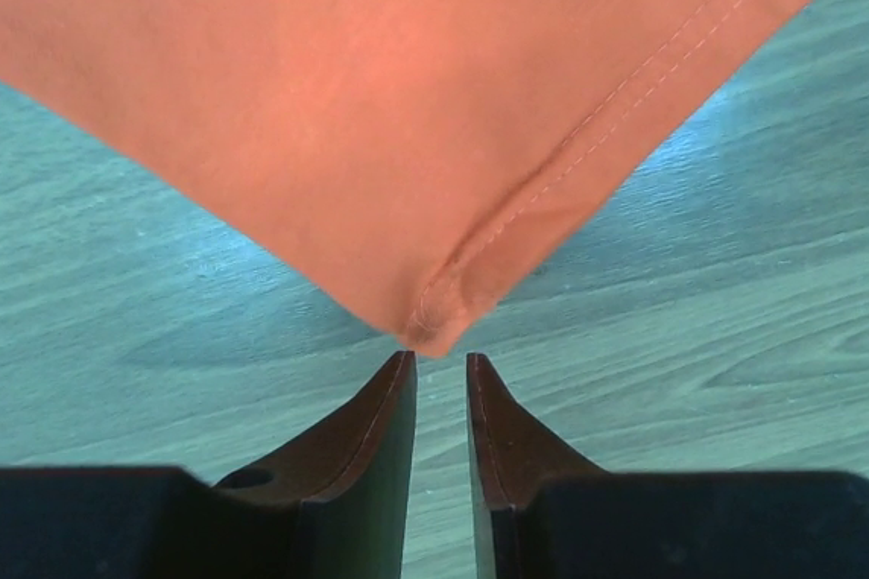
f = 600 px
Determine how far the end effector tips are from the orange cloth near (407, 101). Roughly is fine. Roughly 6 cm.
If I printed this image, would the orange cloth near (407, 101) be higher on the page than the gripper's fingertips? Yes.
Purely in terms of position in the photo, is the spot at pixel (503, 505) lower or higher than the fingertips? Lower.
